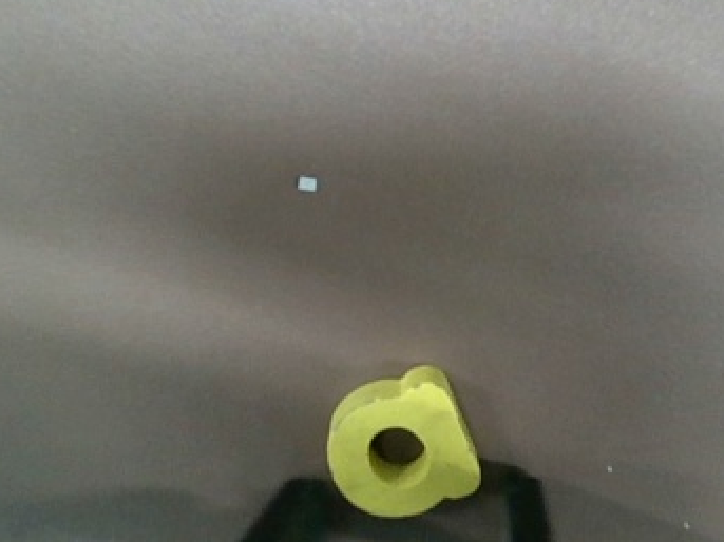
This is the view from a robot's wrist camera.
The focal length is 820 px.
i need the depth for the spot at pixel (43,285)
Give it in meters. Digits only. 0.149
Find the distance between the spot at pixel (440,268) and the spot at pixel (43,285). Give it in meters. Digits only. 0.069
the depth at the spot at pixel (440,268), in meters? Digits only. 0.144
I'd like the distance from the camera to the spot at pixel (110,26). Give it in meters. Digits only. 0.133
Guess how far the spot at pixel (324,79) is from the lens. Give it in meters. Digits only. 0.134
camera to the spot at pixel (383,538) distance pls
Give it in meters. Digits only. 0.162
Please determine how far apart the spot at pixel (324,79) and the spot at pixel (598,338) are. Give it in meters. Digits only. 0.067
